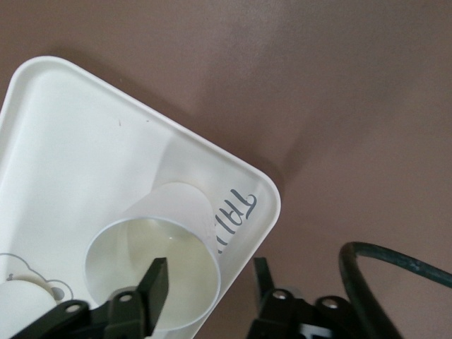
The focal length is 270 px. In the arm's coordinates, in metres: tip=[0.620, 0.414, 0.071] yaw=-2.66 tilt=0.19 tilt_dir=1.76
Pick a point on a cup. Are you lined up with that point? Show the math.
Cup: at (124, 260)
Spot straight below the gripper: (218, 217)
Offset right in the image ≈ -0.061 m
Offset up in the image ≈ -0.009 m
Image right, in the arm's axes = (cos(yaw), sin(yaw)) = (cos(-2.66), sin(-2.66)) = (-0.886, -0.463)
Image up, in the arm's axes = (-sin(yaw), cos(yaw)) = (0.463, -0.886)
Move = offset right * image right + offset up * image up = -0.061 * (-0.886, -0.463) + (-0.009) * (0.463, -0.886) = (0.050, 0.036) m
New position = tip + move = (0.620, 0.414) + (0.050, 0.036) = (0.670, 0.450) m
Length of the move = sqrt(0.050^2 + 0.036^2) = 0.062 m
Lined up (within 0.02 m)? 0.062 >= 0.02, so no
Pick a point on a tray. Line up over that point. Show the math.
Tray: at (85, 150)
Spot straight below the gripper: (218, 217)
Offset right in the image ≈ -0.104 m
Offset up in the image ≈ 0.059 m
Image right, in the arm's axes = (cos(yaw), sin(yaw)) = (cos(-2.66), sin(-2.66)) = (-0.886, -0.463)
Image up, in the arm's axes = (-sin(yaw), cos(yaw)) = (0.463, -0.886)
Move = offset right * image right + offset up * image up = -0.104 * (-0.886, -0.463) + 0.059 * (0.463, -0.886) = (0.119, -0.004) m
New position = tip + move = (0.620, 0.414) + (0.119, -0.004) = (0.739, 0.410) m
Length of the move = sqrt(0.119^2 + (-0.004)^2) = 0.119 m
Lined up before moving (within 0.02 m)? 0.119 >= 0.02, so no
